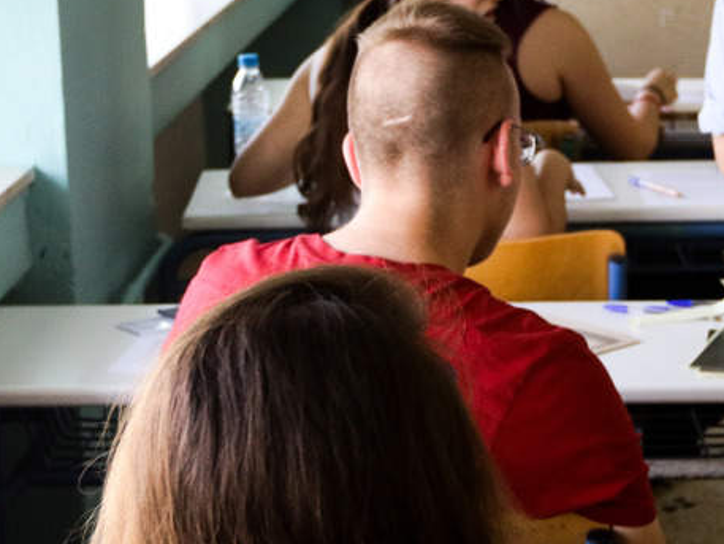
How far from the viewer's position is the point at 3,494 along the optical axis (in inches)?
89.9

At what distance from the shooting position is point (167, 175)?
16.2 feet

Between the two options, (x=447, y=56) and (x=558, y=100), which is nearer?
(x=447, y=56)

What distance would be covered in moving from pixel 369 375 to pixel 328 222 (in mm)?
2107

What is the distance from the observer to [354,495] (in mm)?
886

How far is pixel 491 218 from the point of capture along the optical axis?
6.09 feet

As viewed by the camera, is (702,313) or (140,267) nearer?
(702,313)

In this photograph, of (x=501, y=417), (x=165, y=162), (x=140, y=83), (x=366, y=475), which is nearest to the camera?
(x=366, y=475)

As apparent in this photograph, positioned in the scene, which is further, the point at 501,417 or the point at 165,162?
the point at 165,162

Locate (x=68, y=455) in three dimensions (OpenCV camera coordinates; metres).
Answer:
(-0.42, 0.26, 2.54)

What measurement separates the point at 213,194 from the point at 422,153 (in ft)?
5.36

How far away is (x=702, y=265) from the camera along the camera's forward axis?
3.39m

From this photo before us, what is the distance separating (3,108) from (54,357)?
43 cm

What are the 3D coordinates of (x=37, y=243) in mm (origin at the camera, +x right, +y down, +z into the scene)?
(-497, -43, 2747)

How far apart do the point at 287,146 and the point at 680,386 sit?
44.1 inches

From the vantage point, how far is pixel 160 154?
4.81 meters

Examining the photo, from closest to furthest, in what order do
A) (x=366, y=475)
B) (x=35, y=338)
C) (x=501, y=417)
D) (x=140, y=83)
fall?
(x=366, y=475) → (x=501, y=417) → (x=35, y=338) → (x=140, y=83)

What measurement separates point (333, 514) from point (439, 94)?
100 centimetres

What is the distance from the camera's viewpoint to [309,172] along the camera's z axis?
302cm

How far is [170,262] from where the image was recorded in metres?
3.13

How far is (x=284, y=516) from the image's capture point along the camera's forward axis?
885 mm

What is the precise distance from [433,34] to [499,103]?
0.10 meters

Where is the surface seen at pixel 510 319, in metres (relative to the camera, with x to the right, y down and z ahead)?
(0.14, 0.04, 1.65)
